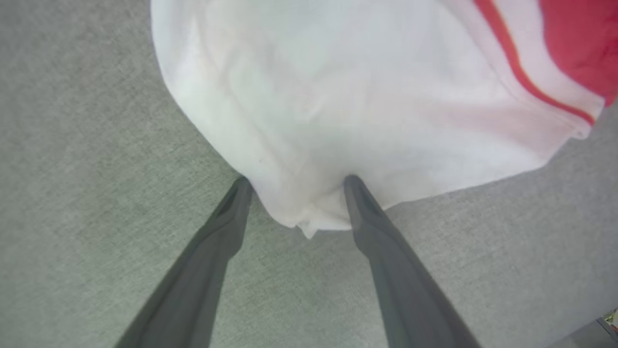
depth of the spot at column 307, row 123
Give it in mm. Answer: 96 millimetres
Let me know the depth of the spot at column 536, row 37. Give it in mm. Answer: 87 millimetres
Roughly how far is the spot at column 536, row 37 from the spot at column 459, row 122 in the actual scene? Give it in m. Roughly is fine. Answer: 0.04 metres
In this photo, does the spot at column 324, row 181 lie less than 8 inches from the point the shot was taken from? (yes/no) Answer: yes
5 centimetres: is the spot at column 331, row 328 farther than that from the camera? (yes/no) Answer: yes
